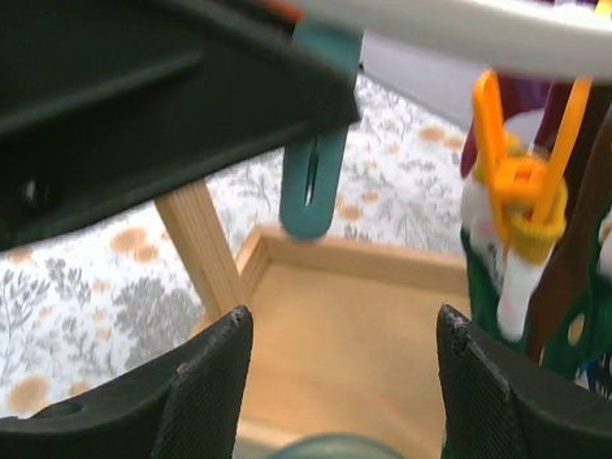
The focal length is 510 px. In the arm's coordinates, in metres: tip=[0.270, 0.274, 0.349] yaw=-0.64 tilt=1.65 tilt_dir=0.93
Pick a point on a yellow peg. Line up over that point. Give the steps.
Yellow peg: pixel (516, 187)
Where the gripper would land: below the image
Offset right in the image ≈ 0.054 m
Offset up in the image ≈ 0.029 m
Image right, in the arm's axes = (cos(yaw), sin(yaw)) = (cos(-0.64), sin(-0.64)) = (0.802, -0.597)
Image up, in the arm's axes = (-sin(yaw), cos(yaw)) = (0.597, 0.802)
Move = offset right * image right + offset up * image up = 0.054 * (0.802, -0.597) + 0.029 * (0.597, 0.802) = (0.061, -0.009) m
Target = tip + move = (0.270, 0.274) + (0.061, -0.009) = (0.331, 0.265) m
Distance to move = sqrt(0.061^2 + (-0.009)^2) = 0.062 m
Already lined up (within 0.02 m)? 0.062 >= 0.02, so no
